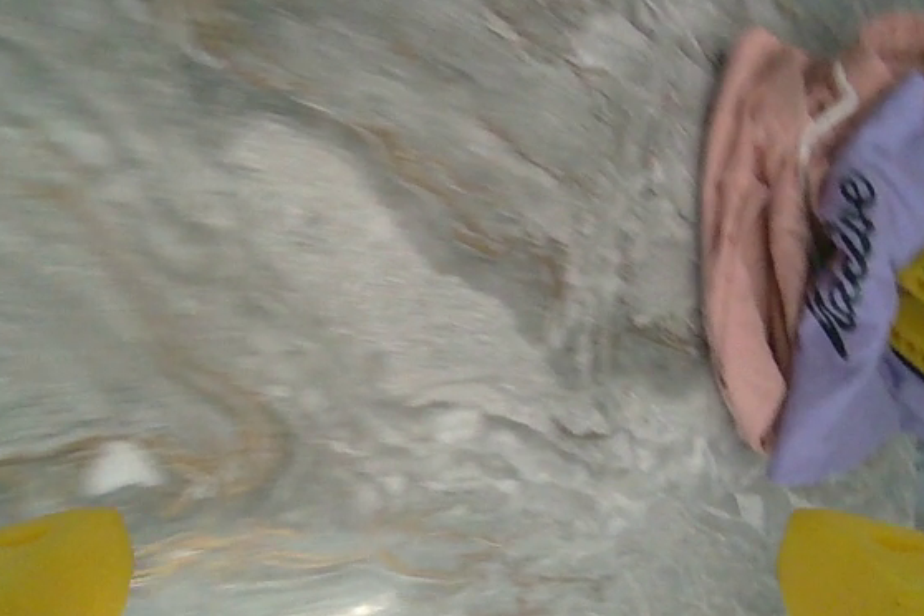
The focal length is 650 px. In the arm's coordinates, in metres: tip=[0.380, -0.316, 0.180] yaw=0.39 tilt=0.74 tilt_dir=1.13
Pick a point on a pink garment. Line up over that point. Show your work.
Pink garment: at (779, 86)
Spot straight below the gripper: (200, 413)
Offset right in the picture ≈ 0.303 m
Offset up in the picture ≈ 0.163 m
Picture right, in the arm's axes = (cos(yaw), sin(yaw)) = (cos(0.39), sin(0.39)) = (0.925, 0.380)
Picture up, in the arm's axes = (-sin(yaw), cos(yaw)) = (-0.380, 0.925)
Move = offset right × picture right + offset up × picture up = 0.303 × (0.925, 0.380) + 0.163 × (-0.380, 0.925) = (0.218, 0.266) m
Goal = tip + move = (0.380, -0.316) + (0.218, 0.266) = (0.598, -0.050) m
Length of the move = √(0.218² + 0.266²) = 0.344 m
Already lined up (within 0.02 m)? 0.344 ≥ 0.02, so no
